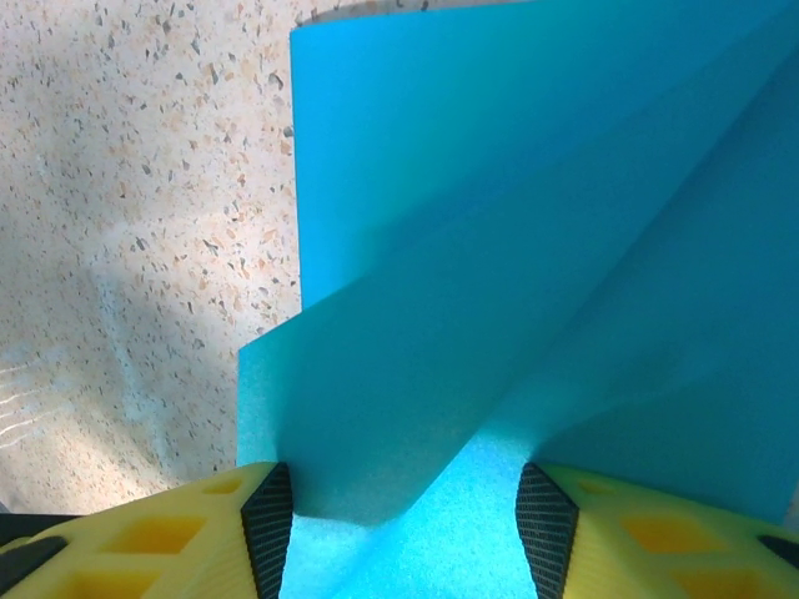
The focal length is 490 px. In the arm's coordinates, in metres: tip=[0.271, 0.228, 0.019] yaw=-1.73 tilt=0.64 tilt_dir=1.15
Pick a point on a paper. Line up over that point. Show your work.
Paper: at (524, 225)
Where the gripper would land: (417, 477)
Gap right in the picture ≈ 0.017 m
Gap up in the picture ≈ 0.049 m
Picture right, in the arm's axes = (cos(yaw), sin(yaw)) = (cos(-1.73), sin(-1.73)) = (-0.159, -0.987)
Picture up, in the arm's axes = (-sin(yaw), cos(yaw)) = (0.987, -0.159)
Move = gap right × picture right + gap up × picture up = 0.017 × (-0.159, -0.987) + 0.049 × (0.987, -0.159) = (0.046, -0.025) m
Goal = tip + move = (0.271, 0.228) + (0.046, -0.025) = (0.317, 0.203) m
Length of the move = √(0.046² + (-0.025)²) = 0.052 m
Lined up already (within 0.02 m)? 0.052 ≥ 0.02, so no
